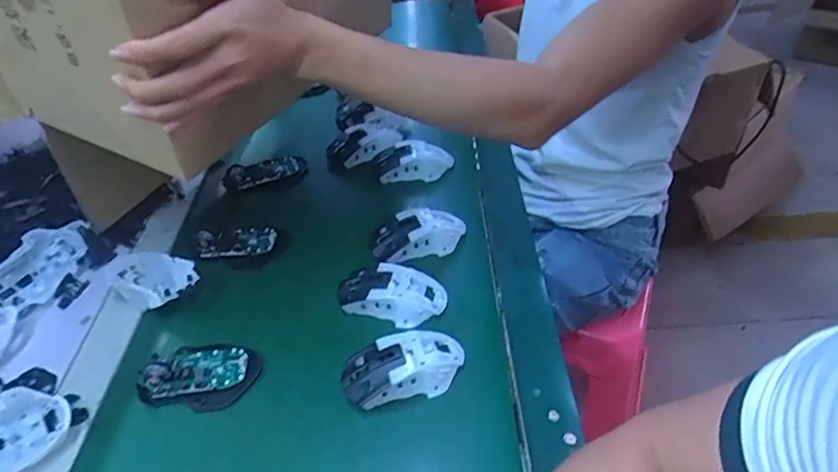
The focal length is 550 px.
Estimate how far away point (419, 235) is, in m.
0.632
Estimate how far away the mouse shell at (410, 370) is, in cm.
52.5
